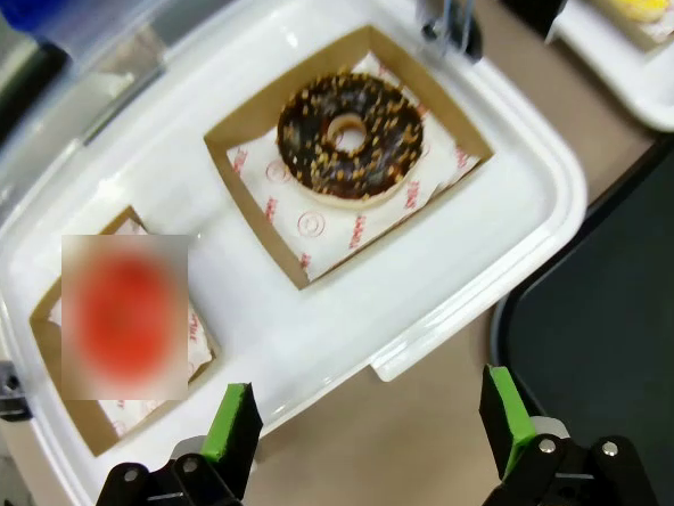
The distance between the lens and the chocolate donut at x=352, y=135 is 26.6cm.
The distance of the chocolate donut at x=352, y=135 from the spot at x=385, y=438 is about 19.9cm.
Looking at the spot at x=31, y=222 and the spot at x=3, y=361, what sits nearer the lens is the spot at x=3, y=361.
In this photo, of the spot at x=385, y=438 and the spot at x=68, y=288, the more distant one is the spot at x=68, y=288.
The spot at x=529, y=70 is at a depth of 26.8cm.
